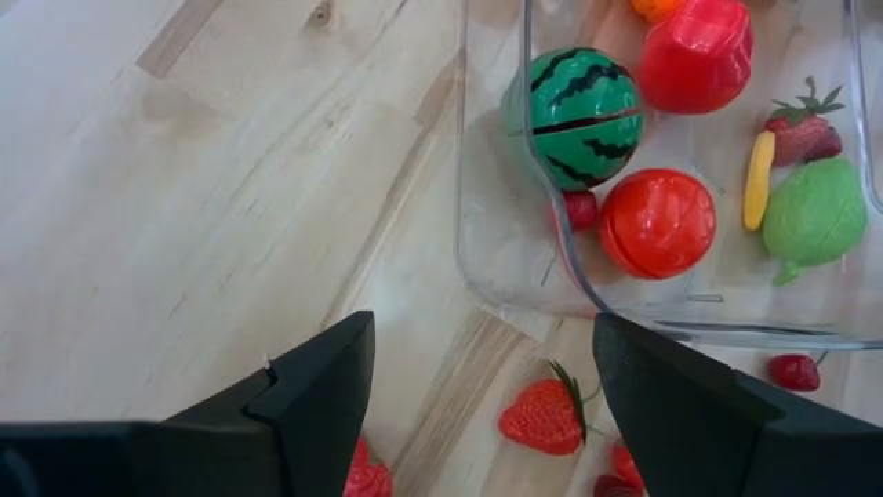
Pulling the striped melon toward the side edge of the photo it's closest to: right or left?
right

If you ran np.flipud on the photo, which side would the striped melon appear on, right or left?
right

